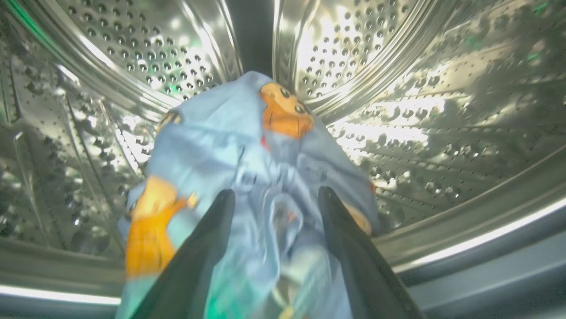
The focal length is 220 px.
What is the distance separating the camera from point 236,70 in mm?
266

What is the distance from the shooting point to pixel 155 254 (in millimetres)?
95

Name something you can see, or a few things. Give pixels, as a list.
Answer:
- clothes (221,146)
